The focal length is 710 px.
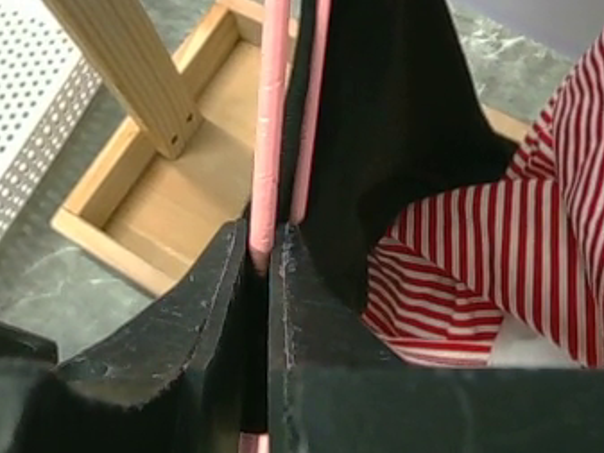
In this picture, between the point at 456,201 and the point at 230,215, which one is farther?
the point at 230,215

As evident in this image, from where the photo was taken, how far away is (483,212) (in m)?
0.438

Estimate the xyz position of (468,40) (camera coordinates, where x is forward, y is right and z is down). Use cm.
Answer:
(58.4, 14.1, -15.7)

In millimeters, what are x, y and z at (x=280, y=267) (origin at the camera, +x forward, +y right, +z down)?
(115, -3, 6)

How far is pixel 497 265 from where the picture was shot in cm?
42.5

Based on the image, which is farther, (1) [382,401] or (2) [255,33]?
(2) [255,33]

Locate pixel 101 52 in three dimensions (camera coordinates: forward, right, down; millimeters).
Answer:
(417, -122, -105)

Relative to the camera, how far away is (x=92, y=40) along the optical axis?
40.3cm

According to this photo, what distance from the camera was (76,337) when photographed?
544mm

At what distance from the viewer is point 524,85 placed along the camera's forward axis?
0.566 m

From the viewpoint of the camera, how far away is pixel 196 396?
2.53 inches

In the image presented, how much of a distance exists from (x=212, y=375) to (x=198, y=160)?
50.6 centimetres

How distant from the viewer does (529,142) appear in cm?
45.5

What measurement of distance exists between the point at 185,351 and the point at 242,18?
1.716 ft

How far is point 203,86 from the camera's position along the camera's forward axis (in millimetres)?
581

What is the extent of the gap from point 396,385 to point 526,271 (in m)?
0.401

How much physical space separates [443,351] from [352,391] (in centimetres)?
43.3

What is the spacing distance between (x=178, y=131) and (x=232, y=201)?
0.071 metres

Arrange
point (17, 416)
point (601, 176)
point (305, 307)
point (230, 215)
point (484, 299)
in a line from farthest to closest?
1. point (230, 215)
2. point (484, 299)
3. point (601, 176)
4. point (305, 307)
5. point (17, 416)

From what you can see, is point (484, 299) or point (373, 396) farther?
point (484, 299)

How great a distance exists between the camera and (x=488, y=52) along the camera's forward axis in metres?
0.579

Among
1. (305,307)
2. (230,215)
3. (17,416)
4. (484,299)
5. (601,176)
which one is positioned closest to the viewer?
(17,416)
